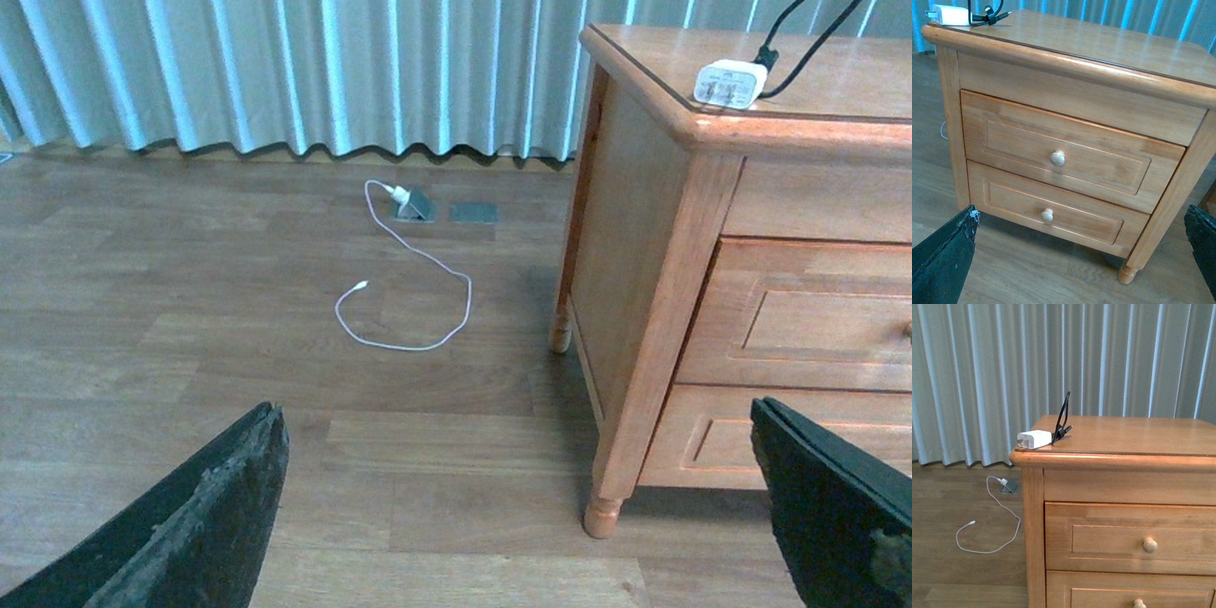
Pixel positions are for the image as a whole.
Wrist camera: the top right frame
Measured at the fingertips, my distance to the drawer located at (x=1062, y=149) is 0.33 m.
